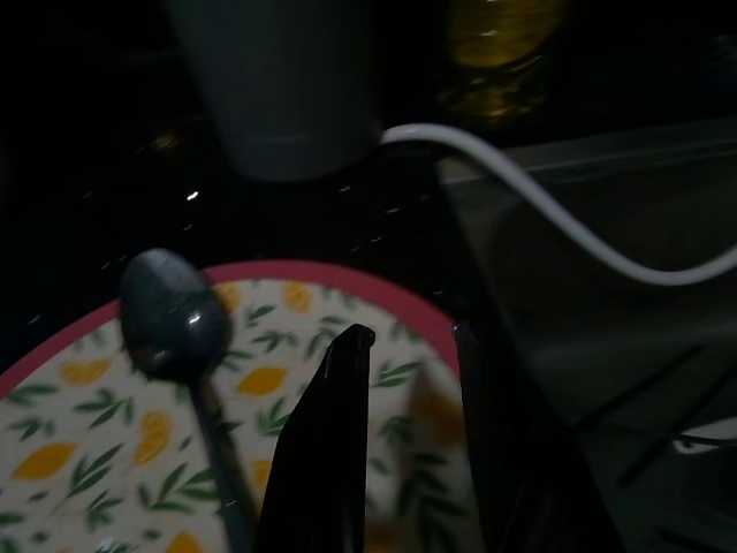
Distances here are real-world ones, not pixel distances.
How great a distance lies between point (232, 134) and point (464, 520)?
23.5cm

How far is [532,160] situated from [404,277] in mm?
151

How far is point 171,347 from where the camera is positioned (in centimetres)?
18.9

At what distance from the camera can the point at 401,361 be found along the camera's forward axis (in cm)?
18.3

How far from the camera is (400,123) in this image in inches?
13.18

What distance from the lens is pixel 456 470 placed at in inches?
5.96

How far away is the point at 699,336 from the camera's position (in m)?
0.41

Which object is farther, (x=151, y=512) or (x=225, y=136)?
(x=225, y=136)

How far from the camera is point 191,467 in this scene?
0.17m

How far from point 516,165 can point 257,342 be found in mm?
217

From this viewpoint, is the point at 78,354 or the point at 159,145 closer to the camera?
the point at 78,354

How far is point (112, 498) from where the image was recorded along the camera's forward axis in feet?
0.53

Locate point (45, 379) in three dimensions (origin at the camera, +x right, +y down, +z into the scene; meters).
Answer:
(-0.135, 0.044, 0.191)

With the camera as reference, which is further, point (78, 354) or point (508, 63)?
point (508, 63)

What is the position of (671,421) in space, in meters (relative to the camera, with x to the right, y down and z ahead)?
(0.251, 0.123, 0.386)

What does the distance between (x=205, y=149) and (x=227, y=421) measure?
0.23m

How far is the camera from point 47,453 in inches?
6.81
